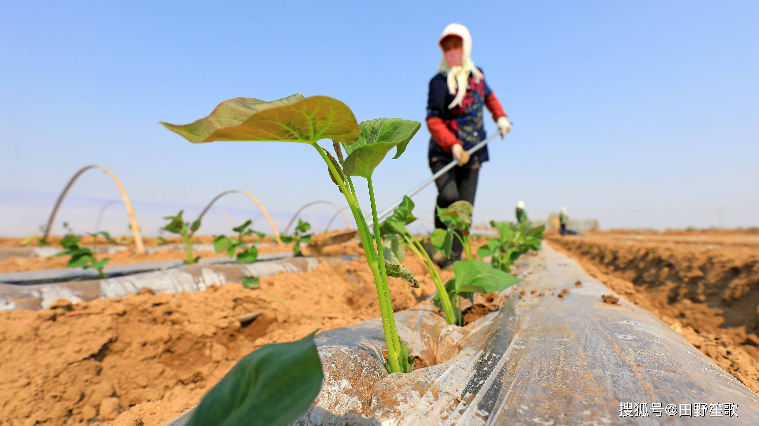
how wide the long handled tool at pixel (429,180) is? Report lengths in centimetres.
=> Approx. 2.5 centimetres
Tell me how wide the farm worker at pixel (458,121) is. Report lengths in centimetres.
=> Approx. 54.6 centimetres
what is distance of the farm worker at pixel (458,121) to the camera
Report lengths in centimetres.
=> Approx. 243.8 centimetres
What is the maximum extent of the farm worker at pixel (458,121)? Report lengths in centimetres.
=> Approx. 151.9 centimetres
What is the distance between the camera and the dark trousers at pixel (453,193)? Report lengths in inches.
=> Approx. 90.6 inches
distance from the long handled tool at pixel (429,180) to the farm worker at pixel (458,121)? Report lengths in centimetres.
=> Approx. 51.3 centimetres
